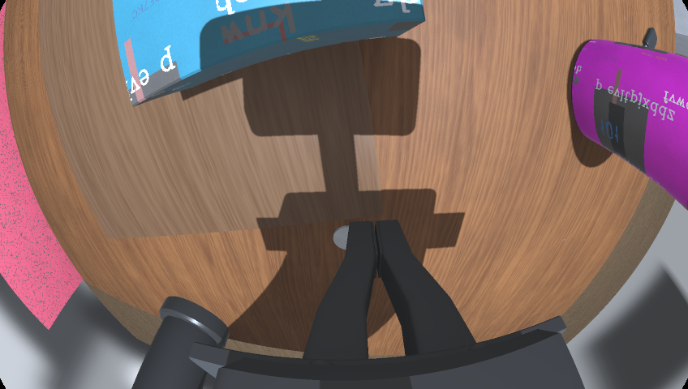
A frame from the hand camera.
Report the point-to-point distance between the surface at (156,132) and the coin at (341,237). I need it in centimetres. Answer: 13.2 centimeters
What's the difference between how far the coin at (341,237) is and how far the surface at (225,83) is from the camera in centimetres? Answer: 4.4 centimeters
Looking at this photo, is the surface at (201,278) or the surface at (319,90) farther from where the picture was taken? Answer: The surface at (201,278)
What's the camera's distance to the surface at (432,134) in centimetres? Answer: 11.1 centimeters
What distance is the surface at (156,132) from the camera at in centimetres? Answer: 11.2 centimeters
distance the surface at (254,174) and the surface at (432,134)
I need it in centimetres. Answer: 9.5 centimeters
